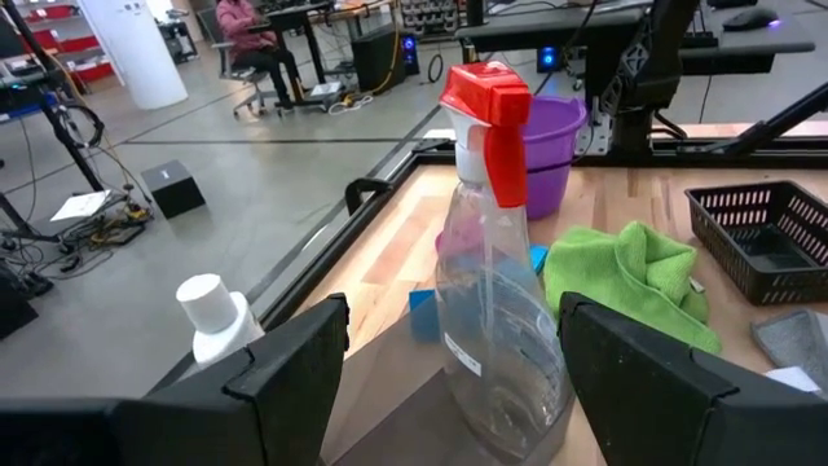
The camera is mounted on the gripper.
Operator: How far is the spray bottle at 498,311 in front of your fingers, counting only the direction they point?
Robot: Around 119mm to go.
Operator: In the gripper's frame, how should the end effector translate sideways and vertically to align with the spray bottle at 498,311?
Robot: You'd move 37mm right and 69mm down.
